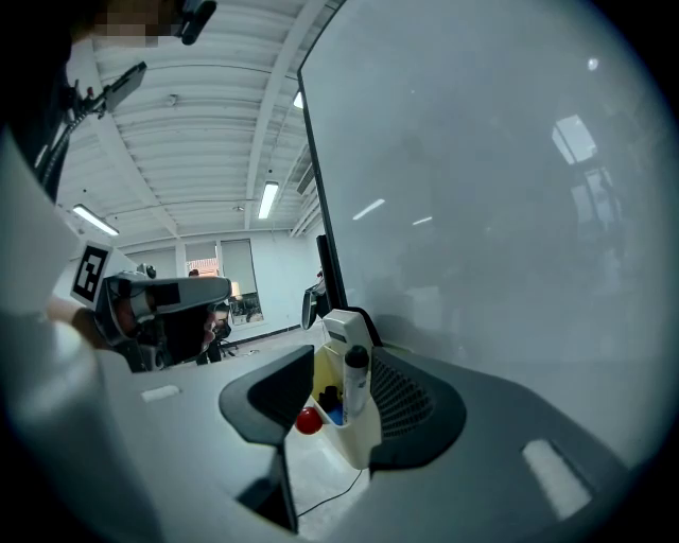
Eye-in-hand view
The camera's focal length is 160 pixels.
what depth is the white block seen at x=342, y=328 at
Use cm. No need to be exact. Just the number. 16
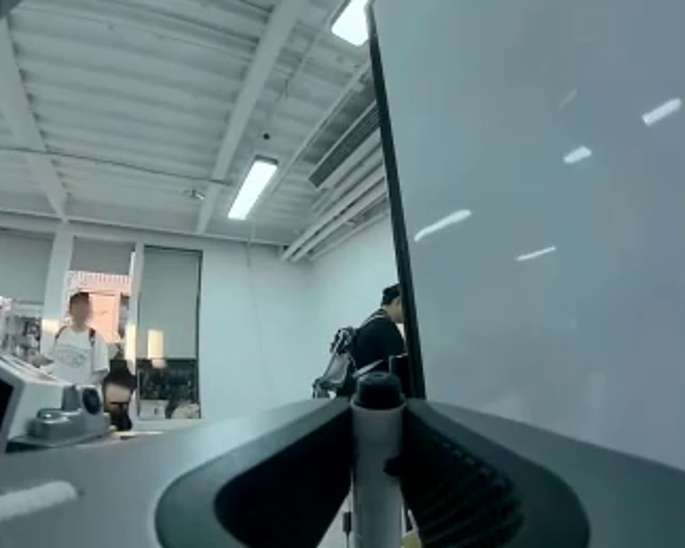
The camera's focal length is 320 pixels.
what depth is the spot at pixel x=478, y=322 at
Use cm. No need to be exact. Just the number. 25
